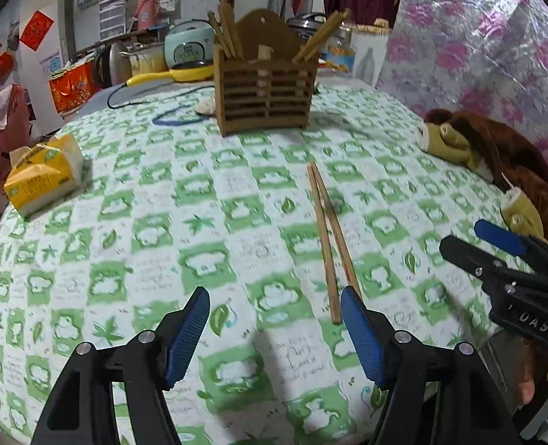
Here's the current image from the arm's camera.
Query: If you stretched a string from the wooden slatted chopstick holder at 265,92 straight to the green-and-white checked tablecloth at 160,219, how long would it be? A rough figure will do.
Result: Approximately 227 millimetres.
Query: Is the wooden slatted chopstick holder at 265,92 out past 200 millimetres from the camera? (Y/N)
Result: Y.
Query: Please estimate how far the point at 178,305 lies from the point at 182,107. A rough figure will do.
Result: Close to 389 millimetres.
Query: I'd like to know which is nearer the camera: the point at 243,317 or the point at 287,220.
Result: The closer one is the point at 243,317.
Query: camera to the green-and-white checked tablecloth at 160,219 distance pls
A rough figure will do.
Result: Close to 215 millimetres.
Query: How far apart are the point at 131,226 and the point at 287,220 in real space, point to point? A rough figure will do.
Result: It's about 158 millimetres.
Query: If you stretched a string from the point at 267,191 straight to the point at 243,317, how long would it be? A rough figure will do.
Result: Just about 140 millimetres.
